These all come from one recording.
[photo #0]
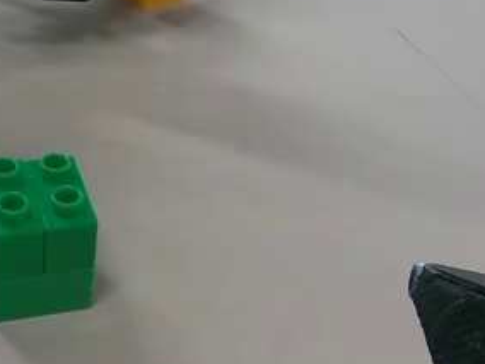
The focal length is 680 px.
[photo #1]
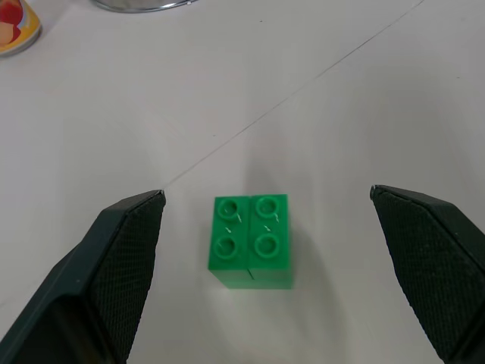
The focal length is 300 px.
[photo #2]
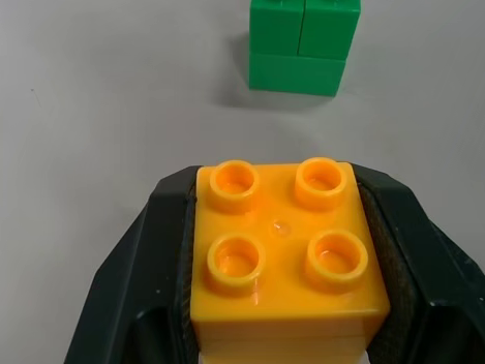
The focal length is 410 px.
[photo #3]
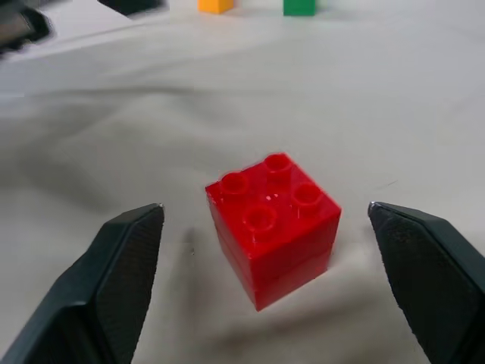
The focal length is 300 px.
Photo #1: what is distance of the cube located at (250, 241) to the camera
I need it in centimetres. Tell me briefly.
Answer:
11.7 cm from the camera.
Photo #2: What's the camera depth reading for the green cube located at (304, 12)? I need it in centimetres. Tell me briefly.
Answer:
11.7 cm or so.
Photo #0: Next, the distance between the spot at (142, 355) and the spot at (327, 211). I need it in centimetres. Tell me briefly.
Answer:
10.3 cm
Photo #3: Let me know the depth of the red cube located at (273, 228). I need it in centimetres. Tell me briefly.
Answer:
About 8.0 cm.
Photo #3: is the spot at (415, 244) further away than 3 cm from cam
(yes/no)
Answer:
yes
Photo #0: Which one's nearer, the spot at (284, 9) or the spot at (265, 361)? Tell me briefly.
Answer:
The spot at (265, 361).
